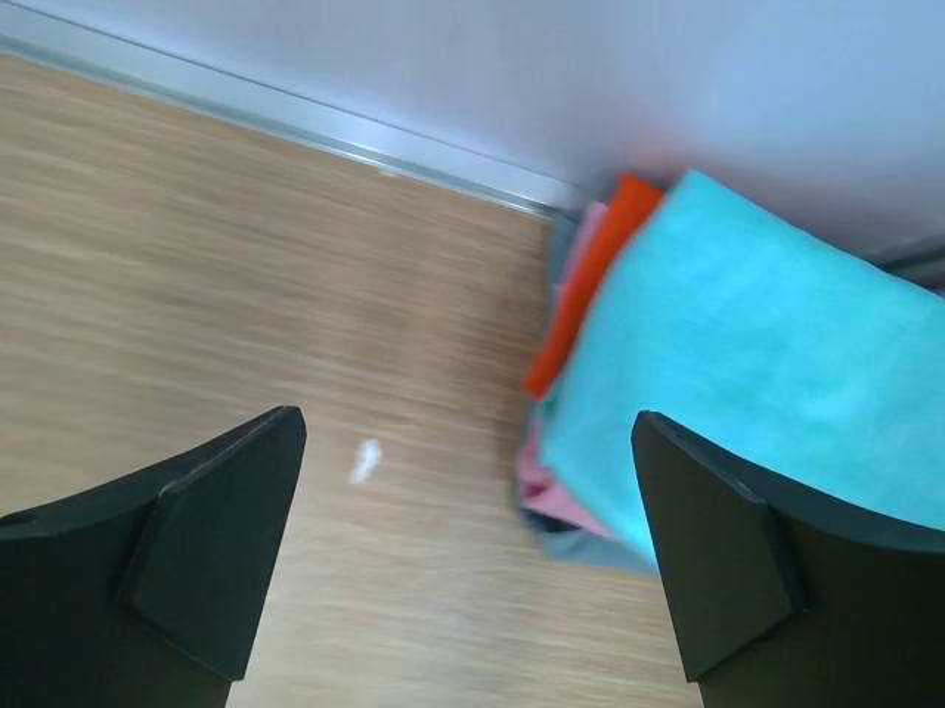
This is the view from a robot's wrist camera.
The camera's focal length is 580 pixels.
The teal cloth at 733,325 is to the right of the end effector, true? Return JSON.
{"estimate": true}
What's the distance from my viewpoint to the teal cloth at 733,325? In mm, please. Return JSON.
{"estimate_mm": 308}
